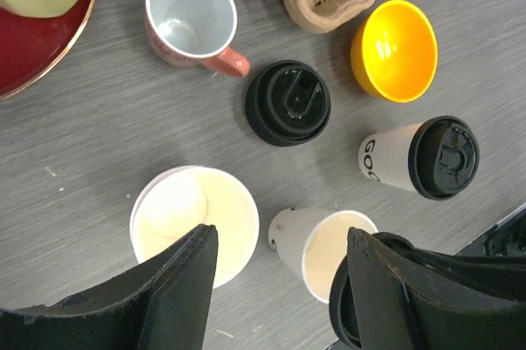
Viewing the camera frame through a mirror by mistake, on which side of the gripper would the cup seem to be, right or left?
Right.
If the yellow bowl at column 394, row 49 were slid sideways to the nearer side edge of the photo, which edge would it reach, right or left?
Right.
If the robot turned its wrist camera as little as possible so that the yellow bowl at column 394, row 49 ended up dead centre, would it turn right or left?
Right.
